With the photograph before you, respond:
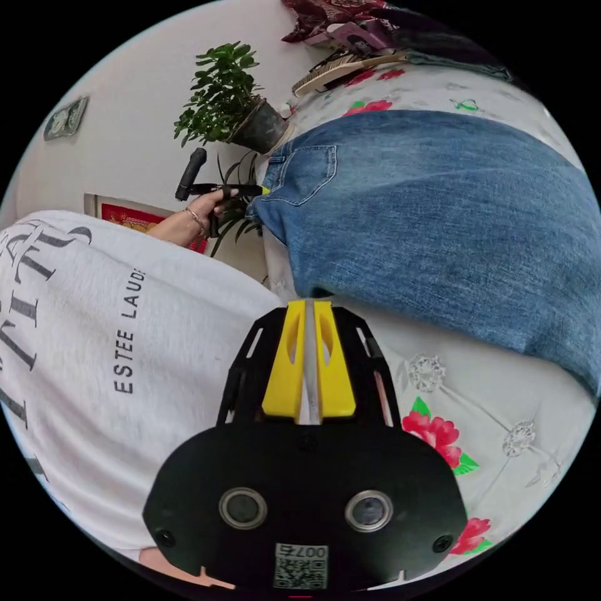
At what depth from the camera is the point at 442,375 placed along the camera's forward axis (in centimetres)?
10.0
